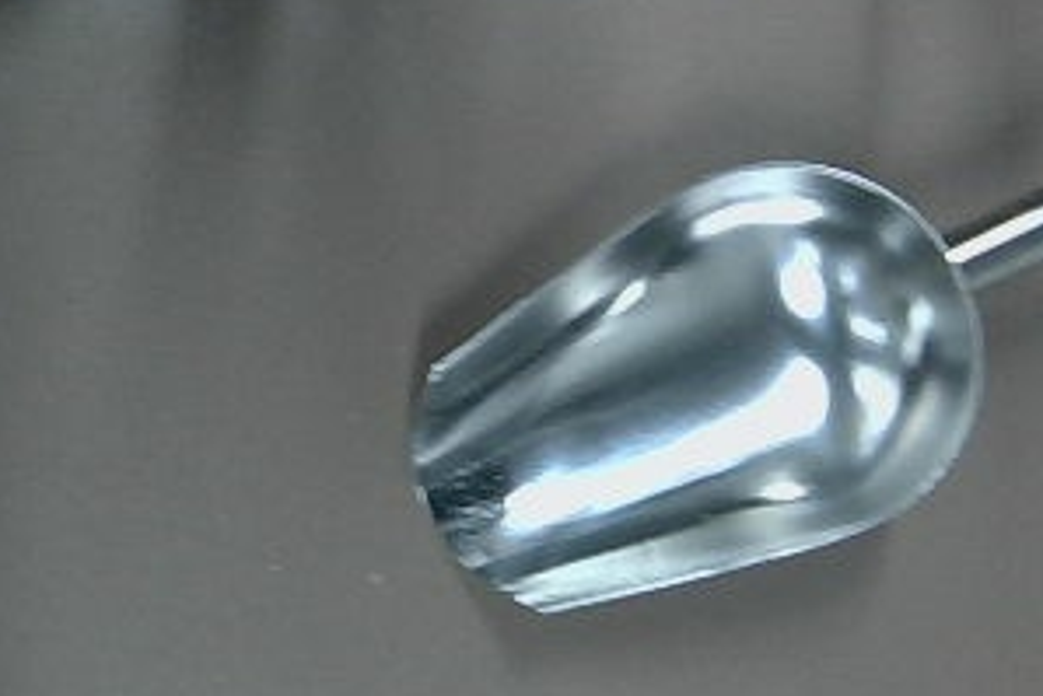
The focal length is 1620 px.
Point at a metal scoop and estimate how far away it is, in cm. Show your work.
Position in the image: (736, 386)
Edges: (795, 166), (907, 504)
Apparent span = √((907 - 795)² + (504 - 166)²) = 356 px
Actual span ≈ 9.2 cm
Distance from the camera = focal length × actual span / apparent span = 1620 × 9.2 / 356 = 41.9 cm
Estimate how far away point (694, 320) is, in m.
0.423
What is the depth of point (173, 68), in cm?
44.1
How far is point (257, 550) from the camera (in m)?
0.424
